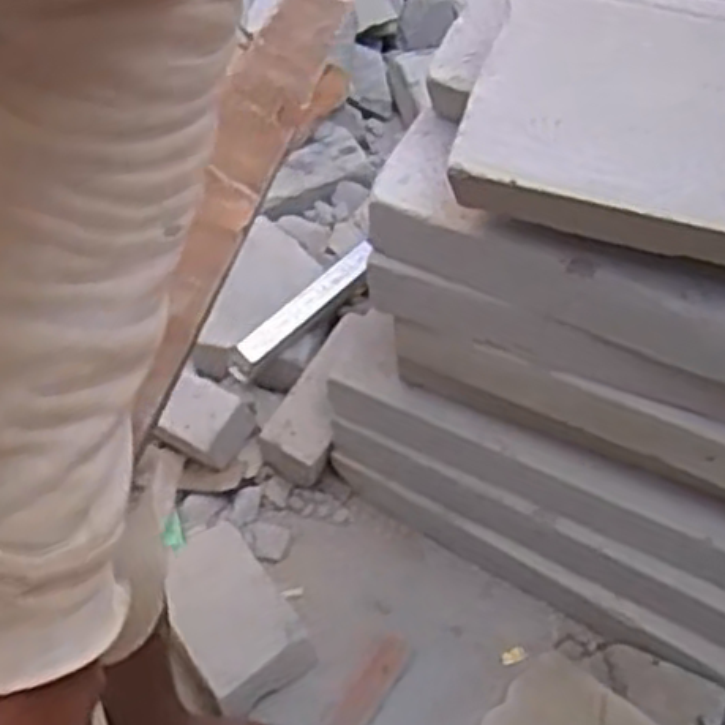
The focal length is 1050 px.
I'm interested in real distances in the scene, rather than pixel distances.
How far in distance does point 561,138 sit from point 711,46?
5.52 inches

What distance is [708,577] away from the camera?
1099mm

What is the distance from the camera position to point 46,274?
0.41 meters

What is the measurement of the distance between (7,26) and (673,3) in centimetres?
61.0

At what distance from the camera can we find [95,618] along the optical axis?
0.50 meters

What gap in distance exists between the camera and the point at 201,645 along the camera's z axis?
1.20 meters

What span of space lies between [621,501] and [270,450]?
0.45 m

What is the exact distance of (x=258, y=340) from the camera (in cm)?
136.1

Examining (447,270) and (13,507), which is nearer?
(13,507)

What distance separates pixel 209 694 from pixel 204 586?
11.9 centimetres

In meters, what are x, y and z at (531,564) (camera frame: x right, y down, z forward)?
(0.197, 0.228, 1.244)

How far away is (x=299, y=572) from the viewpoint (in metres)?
1.30

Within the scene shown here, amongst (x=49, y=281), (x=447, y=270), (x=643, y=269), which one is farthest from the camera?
(x=447, y=270)

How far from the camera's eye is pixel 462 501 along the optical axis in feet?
4.11

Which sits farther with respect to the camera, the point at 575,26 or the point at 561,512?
the point at 561,512

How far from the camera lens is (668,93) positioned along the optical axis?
2.614 ft

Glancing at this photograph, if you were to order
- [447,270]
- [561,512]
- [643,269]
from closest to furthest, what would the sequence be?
[643,269] → [447,270] → [561,512]

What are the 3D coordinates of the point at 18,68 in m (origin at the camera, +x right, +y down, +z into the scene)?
(-0.125, -0.108, 0.383)

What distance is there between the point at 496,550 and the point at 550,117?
0.61 meters

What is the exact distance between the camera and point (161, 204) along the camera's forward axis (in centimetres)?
42.0

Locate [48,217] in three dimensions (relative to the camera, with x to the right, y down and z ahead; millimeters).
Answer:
(-117, -55, 399)

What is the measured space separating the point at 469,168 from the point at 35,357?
461mm
